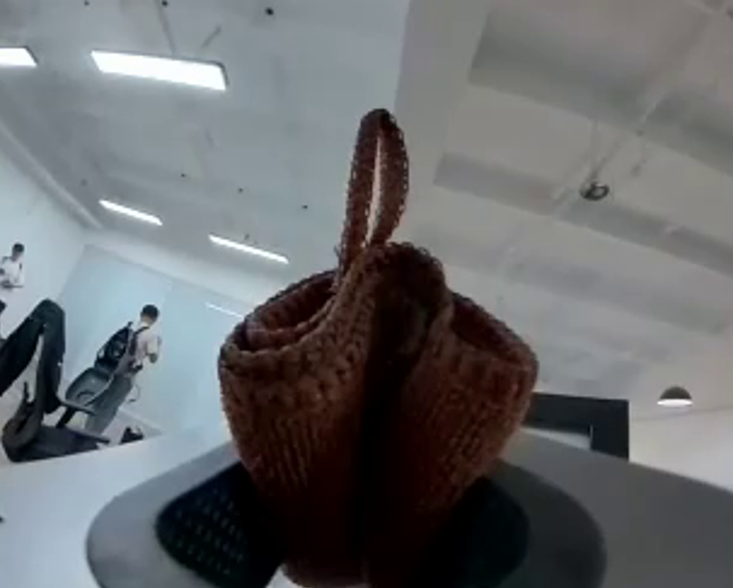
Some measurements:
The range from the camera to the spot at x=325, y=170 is 4.26 metres.
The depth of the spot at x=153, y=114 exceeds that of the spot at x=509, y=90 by 1.58 metres.
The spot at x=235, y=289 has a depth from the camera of 6.53 metres.
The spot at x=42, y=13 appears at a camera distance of 2.52 metres.
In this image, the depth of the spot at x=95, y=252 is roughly 6.50 metres.
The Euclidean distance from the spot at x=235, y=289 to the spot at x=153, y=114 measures 3.42 metres.
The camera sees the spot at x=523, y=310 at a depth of 5.94 metres.
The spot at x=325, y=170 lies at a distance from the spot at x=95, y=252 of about 5.64 metres.
